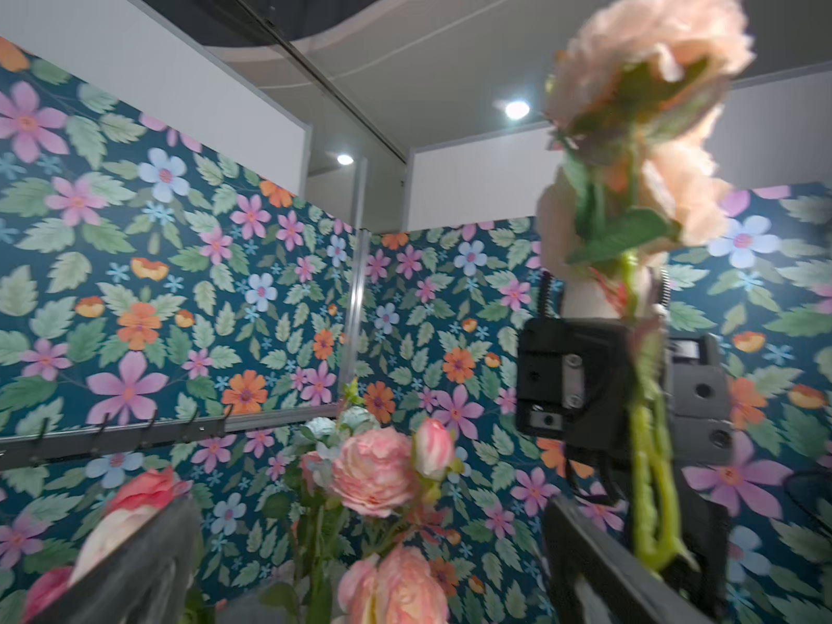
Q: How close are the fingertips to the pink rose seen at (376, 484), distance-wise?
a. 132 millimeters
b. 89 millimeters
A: a.
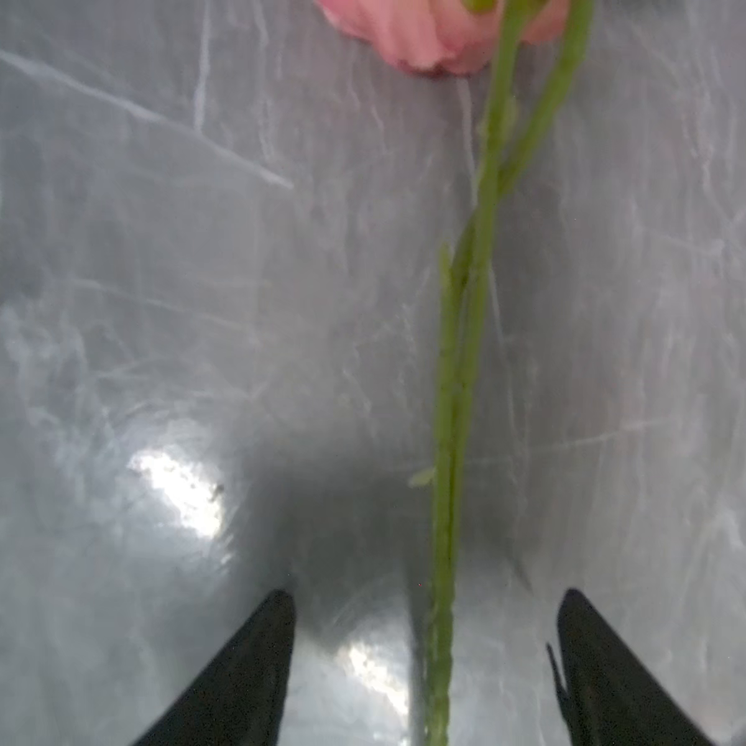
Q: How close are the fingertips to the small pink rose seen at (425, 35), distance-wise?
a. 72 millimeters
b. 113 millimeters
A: b.
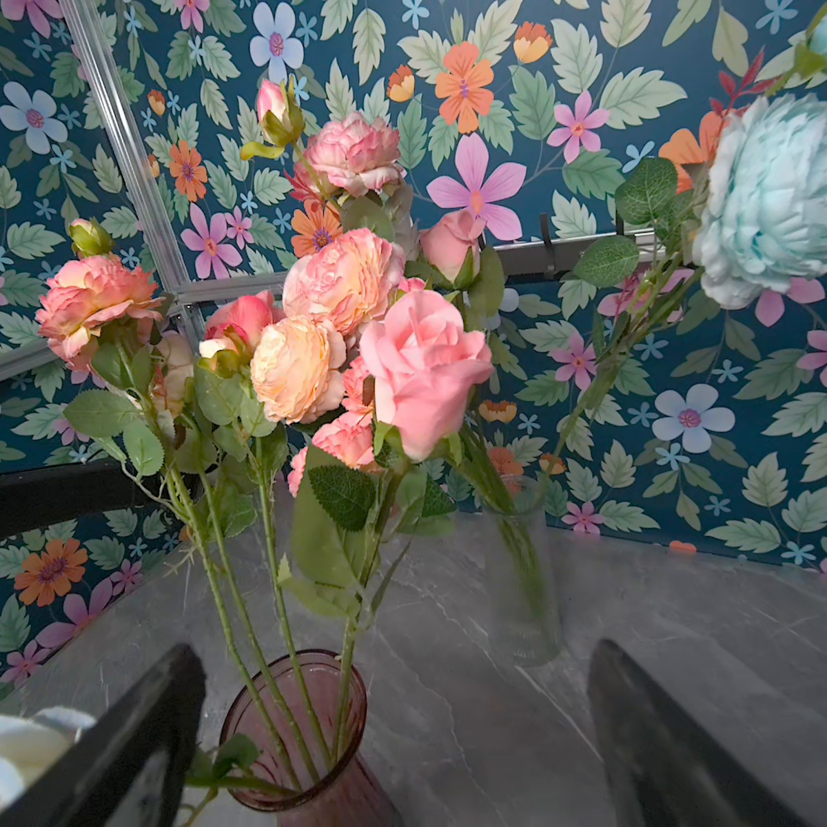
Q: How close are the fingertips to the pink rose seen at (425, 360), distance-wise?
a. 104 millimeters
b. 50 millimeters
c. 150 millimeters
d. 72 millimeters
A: a.
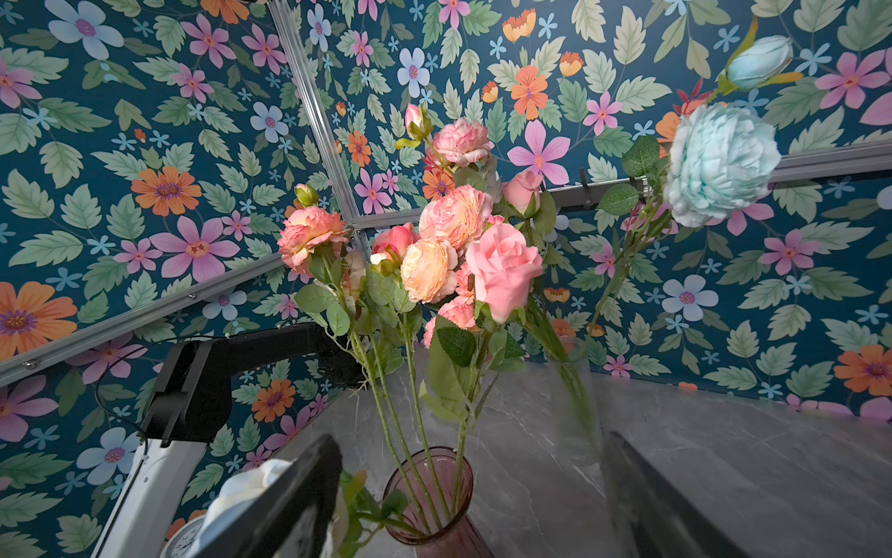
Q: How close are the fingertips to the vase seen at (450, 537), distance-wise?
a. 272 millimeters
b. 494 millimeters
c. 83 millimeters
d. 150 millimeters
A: a.
